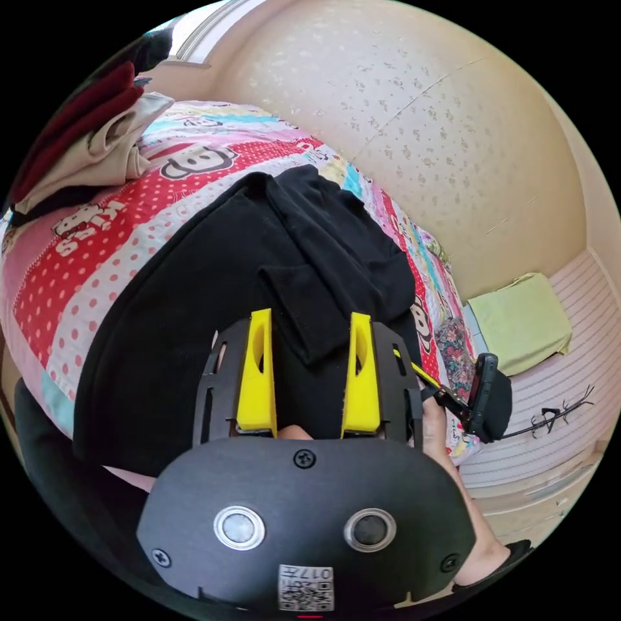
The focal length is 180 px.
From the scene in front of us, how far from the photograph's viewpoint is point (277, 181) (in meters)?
0.287

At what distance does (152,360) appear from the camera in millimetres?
99

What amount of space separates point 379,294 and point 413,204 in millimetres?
1385

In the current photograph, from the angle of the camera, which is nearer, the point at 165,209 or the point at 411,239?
the point at 165,209

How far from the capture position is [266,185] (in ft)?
0.819

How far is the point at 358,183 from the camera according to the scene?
0.804 m

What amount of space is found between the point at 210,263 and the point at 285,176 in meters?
0.281

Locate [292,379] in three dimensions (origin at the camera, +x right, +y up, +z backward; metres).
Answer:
(-0.019, -0.058, -0.165)

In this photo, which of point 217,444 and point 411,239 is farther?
point 411,239

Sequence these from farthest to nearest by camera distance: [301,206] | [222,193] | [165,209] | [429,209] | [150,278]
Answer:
[429,209]
[301,206]
[222,193]
[165,209]
[150,278]

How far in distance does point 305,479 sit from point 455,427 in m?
0.541

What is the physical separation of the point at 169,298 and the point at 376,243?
496mm

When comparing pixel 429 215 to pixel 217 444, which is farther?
pixel 429 215

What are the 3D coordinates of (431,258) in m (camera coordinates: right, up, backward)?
(0.822, 0.407, -1.067)

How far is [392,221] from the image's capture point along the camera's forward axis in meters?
0.863

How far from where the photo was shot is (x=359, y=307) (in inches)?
9.60

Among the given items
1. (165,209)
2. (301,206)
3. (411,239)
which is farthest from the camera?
(411,239)

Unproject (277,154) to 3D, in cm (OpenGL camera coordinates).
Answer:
(-10.2, 48.6, -40.9)

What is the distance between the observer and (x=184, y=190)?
185mm

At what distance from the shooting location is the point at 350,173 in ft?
2.718

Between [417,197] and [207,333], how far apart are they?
1613 millimetres

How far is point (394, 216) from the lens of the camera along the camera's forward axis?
0.957 meters

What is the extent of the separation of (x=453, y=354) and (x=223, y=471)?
2.075 ft
